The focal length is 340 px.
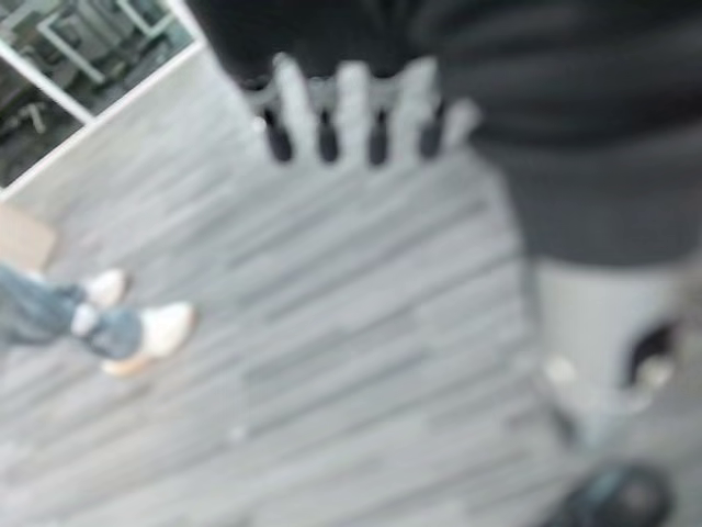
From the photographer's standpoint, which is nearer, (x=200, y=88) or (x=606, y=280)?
(x=606, y=280)

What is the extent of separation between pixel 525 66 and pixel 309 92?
0.142 metres

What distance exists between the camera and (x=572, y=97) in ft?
0.317

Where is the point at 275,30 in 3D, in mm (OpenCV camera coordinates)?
(-36, -112, 152)

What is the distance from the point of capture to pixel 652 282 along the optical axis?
14.2 centimetres

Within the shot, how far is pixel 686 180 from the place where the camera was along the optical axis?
10.5 cm

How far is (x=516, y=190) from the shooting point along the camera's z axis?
133 millimetres

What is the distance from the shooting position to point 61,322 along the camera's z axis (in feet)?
1.959

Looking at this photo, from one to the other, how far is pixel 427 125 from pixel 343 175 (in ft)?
1.876

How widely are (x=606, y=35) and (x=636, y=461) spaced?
1.344 ft

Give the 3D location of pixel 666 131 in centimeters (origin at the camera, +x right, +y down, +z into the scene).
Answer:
(8.7, -4.3, 9.7)

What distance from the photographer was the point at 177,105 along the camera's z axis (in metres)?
1.303

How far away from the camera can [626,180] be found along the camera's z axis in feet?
0.356

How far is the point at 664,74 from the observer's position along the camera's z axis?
87 millimetres

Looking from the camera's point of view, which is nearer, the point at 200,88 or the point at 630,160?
the point at 630,160

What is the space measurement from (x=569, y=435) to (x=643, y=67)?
0.264 meters

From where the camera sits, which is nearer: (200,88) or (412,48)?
(412,48)
